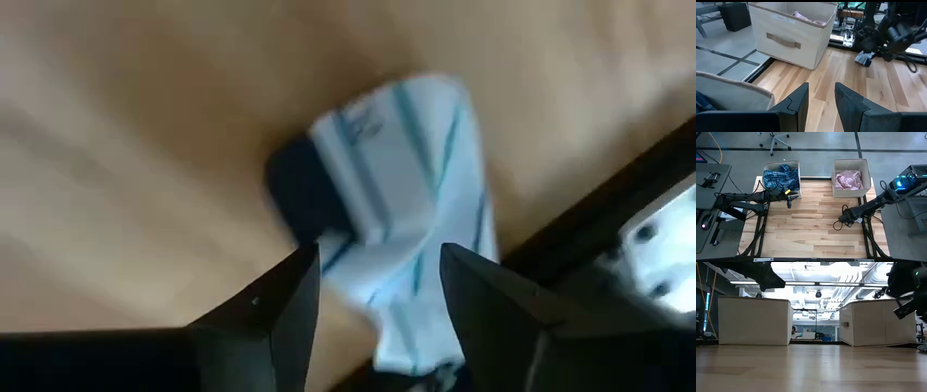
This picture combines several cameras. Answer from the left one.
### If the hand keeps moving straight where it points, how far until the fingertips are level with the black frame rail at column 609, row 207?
Around 6.1 cm to go.

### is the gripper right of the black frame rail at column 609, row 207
No.

